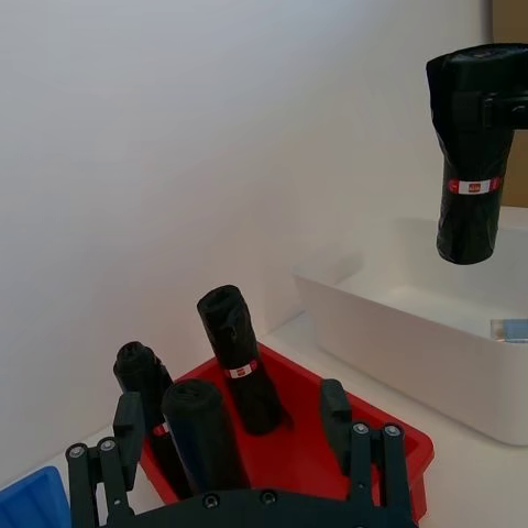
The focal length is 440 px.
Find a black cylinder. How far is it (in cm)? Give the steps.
Pixel: (202, 435)
Edges: (175, 446), (232, 428)
Size in pixels = √((232 − 175)² + (446 − 428)²) = 60 px
Physical size ≈ 3.8 cm
Distance from the camera = focal length × physical size ÷ size in pixels = 440 × 3.8 ÷ 60 = 27.9 cm
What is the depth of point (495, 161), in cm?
29.6
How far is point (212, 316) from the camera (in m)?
0.390
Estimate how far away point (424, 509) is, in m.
0.325
